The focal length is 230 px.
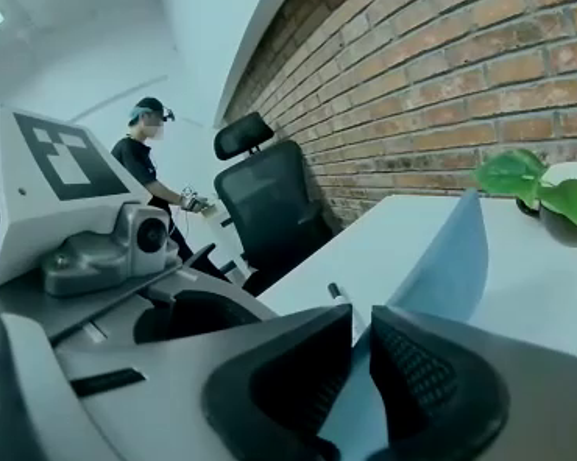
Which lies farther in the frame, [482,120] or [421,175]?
[421,175]

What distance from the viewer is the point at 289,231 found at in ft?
4.097

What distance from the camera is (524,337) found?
0.144 metres

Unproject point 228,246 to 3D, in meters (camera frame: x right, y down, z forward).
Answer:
(-0.462, 0.128, 1.902)

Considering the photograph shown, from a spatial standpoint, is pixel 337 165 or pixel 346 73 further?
pixel 337 165

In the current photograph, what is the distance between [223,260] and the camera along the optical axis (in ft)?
8.493

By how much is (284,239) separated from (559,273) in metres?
1.158

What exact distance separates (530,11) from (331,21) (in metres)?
0.550

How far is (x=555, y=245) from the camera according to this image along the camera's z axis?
6.87 inches

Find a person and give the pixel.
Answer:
(139, 158)

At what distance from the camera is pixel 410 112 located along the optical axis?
492 millimetres

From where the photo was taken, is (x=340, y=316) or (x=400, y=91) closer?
(x=340, y=316)

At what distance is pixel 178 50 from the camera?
2048 millimetres

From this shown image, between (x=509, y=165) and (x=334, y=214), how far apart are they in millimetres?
1058

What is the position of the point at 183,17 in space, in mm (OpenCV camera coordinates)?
(-929, -1521, 1395)

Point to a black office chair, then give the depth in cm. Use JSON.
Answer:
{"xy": [270, 189], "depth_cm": 123.7}

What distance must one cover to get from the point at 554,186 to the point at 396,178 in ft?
1.838

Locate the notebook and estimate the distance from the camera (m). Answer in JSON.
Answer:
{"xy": [445, 262], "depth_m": 0.123}

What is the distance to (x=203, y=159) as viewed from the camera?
7.884 ft

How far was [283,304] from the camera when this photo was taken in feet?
1.391
